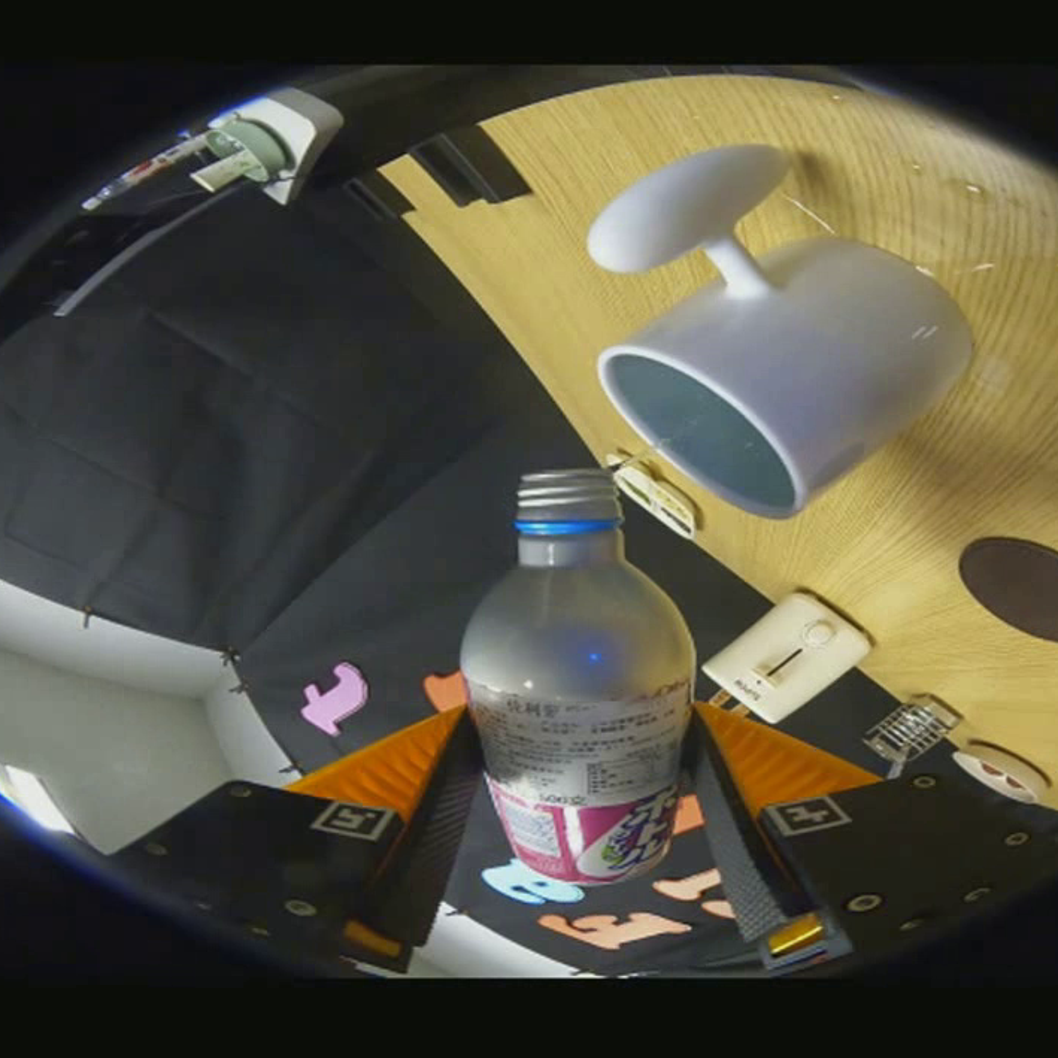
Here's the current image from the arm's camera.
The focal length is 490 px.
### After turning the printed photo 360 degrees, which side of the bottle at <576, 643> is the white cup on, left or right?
right

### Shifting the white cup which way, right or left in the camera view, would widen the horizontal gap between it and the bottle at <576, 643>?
right

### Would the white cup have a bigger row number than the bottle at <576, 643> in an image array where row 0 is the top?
no

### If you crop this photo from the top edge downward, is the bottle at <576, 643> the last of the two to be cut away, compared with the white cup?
yes

